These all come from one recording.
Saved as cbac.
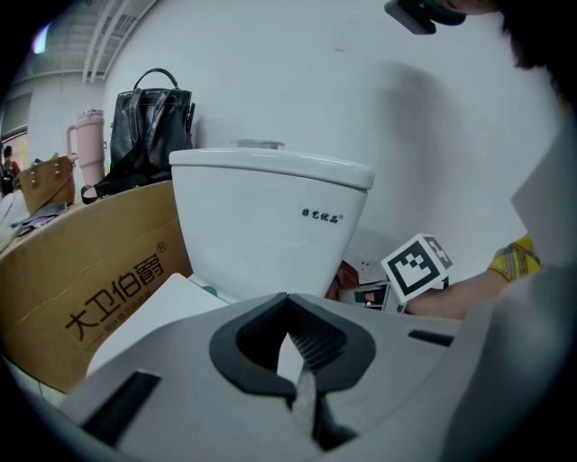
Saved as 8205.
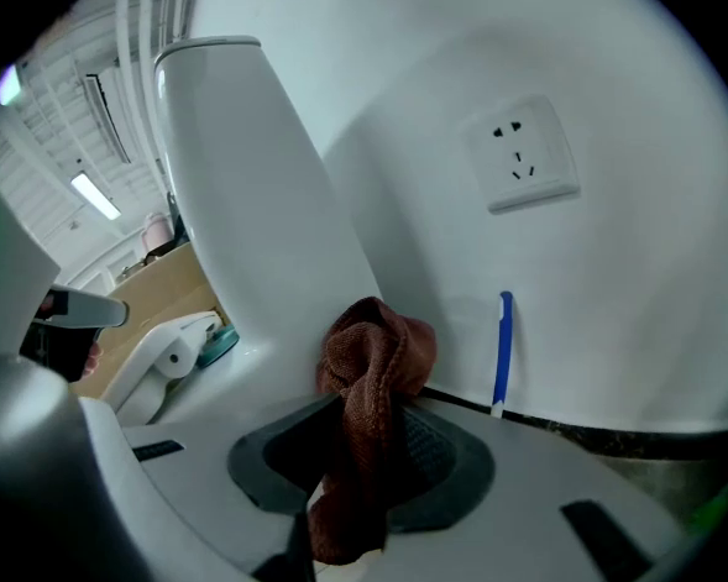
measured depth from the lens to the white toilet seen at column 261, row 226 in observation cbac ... 192 mm
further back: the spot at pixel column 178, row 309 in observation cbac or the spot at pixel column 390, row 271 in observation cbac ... The spot at pixel column 178, row 309 in observation cbac
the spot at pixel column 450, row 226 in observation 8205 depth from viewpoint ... 188 mm
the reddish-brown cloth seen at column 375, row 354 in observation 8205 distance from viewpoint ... 97 mm
